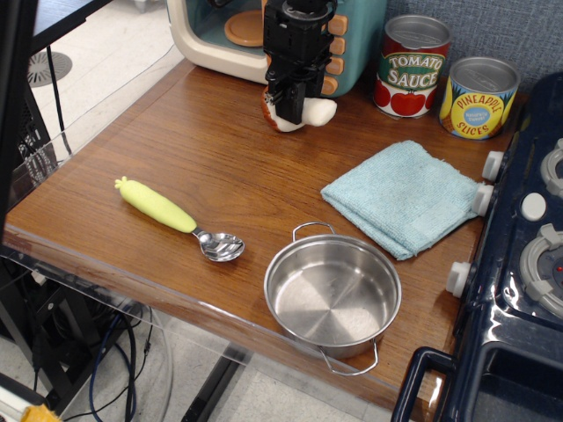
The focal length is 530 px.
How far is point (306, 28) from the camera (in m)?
0.463
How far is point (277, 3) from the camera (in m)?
0.479
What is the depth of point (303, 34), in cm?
46.7
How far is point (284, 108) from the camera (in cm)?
52.8
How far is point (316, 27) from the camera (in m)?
0.476
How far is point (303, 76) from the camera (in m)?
0.514
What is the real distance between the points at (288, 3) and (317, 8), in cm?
2.6
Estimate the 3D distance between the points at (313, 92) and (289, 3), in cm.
10.3
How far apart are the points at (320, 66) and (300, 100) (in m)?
0.042
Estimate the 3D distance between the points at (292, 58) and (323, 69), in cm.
4.3
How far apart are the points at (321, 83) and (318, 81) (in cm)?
0.7
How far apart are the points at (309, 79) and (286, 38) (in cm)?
6.1
